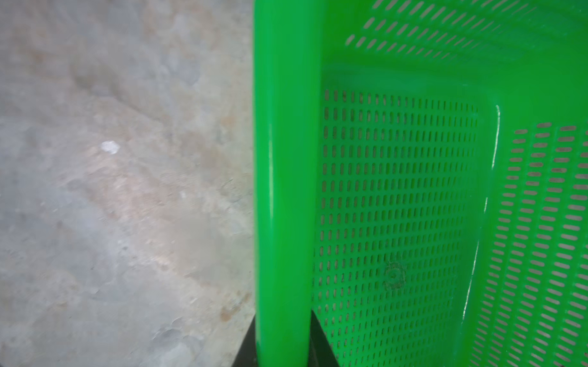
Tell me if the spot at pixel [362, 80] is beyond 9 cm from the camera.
yes

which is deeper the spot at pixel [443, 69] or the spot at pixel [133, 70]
spot at pixel [443, 69]

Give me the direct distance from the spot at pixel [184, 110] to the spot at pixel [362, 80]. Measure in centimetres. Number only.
11.8

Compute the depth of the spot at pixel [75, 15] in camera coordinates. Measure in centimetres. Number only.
12.4

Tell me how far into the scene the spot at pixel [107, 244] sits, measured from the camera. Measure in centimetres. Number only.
13.7

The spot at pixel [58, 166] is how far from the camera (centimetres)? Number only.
12.6

